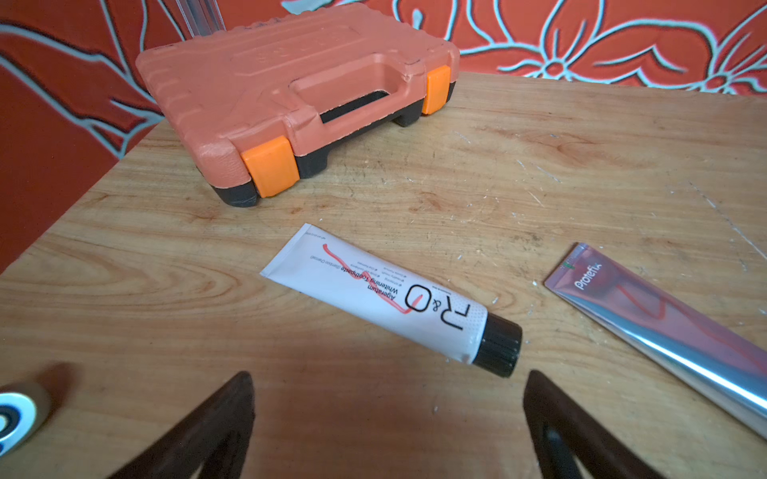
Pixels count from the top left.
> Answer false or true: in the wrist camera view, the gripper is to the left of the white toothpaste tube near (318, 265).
false
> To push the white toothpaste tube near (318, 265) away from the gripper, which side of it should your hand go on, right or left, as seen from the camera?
right
